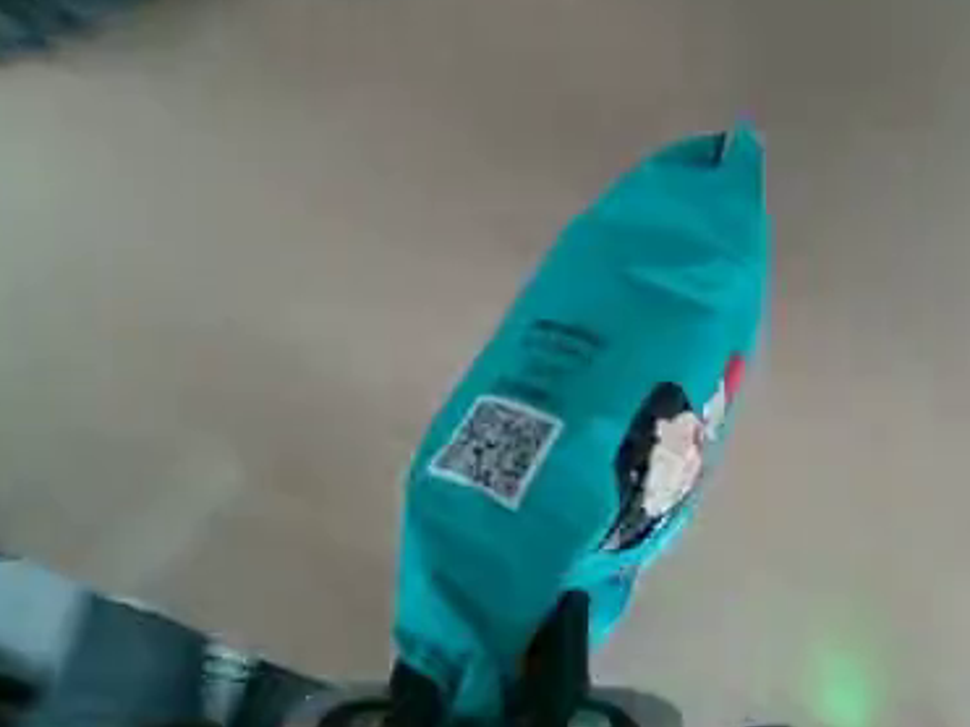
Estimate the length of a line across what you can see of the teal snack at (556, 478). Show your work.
True span ≈ 4.1 cm
Edges: (441, 411), (667, 543)
Span in the image = √((667 - 441)² + (543 - 411)²) = 262 px
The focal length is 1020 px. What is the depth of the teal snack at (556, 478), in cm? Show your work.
Distance from the camera = focal length · true span / span in the image = 1020 · 4.1 / 262 = 16.0 cm
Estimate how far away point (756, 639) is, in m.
0.778
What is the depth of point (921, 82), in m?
0.448
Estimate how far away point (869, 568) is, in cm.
70.4
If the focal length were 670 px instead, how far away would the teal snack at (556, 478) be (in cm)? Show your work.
Distance from the camera = focal length · true span / span in the image = 670 · 4.1 / 262 = 10.5 cm
